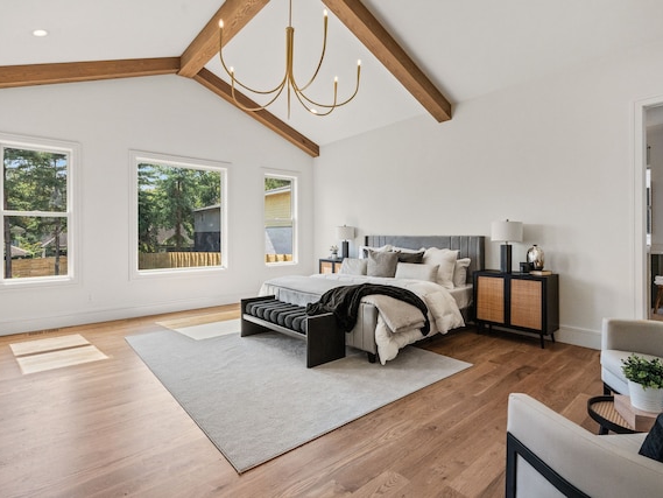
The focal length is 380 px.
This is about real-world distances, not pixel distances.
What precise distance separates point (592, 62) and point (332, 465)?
182 inches

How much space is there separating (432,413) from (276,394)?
1.13m

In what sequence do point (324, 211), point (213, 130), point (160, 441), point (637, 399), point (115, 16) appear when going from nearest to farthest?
point (637, 399) → point (160, 441) → point (115, 16) → point (213, 130) → point (324, 211)

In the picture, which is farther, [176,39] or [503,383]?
[176,39]

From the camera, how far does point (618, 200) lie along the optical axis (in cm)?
393

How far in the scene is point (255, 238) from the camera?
22.3ft

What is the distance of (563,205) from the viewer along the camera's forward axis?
4.34 m

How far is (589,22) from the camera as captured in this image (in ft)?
11.9

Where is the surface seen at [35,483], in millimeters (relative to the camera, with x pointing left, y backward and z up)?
(1444, -1809, -1142)

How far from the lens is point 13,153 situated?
14.9 feet

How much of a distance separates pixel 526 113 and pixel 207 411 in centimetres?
463

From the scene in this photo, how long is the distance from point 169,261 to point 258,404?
3.94 m

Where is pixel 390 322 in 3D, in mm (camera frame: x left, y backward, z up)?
(-527, -3406, -655)

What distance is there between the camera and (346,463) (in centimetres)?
203

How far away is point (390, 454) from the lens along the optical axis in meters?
2.12

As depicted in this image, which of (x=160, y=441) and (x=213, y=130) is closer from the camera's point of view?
(x=160, y=441)

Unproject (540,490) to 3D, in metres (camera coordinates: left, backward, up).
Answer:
(-0.66, -1.22, -0.76)

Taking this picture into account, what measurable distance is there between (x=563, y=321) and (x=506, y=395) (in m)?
2.02

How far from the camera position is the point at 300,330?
363 centimetres

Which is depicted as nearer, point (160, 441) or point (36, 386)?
point (160, 441)

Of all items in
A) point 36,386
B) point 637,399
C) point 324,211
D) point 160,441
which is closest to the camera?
point 637,399

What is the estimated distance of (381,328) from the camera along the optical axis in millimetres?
3445

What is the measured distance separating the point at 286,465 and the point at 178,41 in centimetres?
509
